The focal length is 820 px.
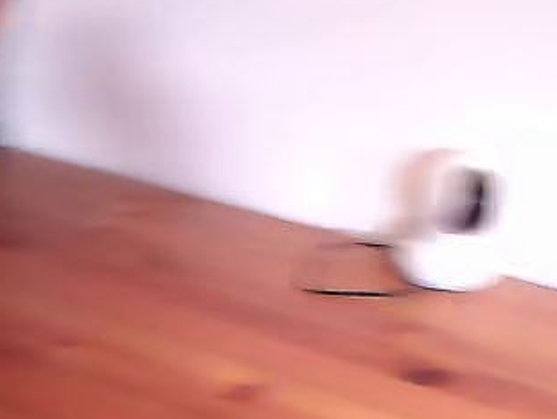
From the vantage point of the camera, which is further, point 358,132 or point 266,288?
point 358,132

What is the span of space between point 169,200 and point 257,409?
37.4 centimetres

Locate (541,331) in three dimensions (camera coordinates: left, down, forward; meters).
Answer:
(-0.220, 0.103, 0.698)

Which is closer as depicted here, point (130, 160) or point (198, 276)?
point (198, 276)

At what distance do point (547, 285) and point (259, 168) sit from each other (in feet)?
1.020

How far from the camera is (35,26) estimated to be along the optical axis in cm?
94.0

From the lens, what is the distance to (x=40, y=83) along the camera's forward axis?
37.98 inches

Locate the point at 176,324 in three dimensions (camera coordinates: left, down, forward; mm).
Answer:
(81, 92, 646)

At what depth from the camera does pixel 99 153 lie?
0.965m

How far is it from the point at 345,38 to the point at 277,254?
21.2cm

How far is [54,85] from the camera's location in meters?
0.956

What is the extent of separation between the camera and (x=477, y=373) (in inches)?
24.70

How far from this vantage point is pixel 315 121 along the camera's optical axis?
83.8 centimetres

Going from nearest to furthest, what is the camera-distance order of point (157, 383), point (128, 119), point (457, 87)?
point (157, 383) < point (457, 87) < point (128, 119)

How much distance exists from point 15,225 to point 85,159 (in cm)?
20.6

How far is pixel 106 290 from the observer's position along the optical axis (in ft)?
2.254

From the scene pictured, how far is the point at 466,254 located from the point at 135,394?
0.339 metres

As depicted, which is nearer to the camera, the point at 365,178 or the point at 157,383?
the point at 157,383

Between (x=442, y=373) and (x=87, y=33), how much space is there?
54.8 cm

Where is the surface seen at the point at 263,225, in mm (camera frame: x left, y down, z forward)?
(16, 17, 845)

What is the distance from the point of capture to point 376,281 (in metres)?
0.753

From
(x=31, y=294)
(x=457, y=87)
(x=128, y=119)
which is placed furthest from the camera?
(x=128, y=119)

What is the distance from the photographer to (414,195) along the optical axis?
32.22 inches
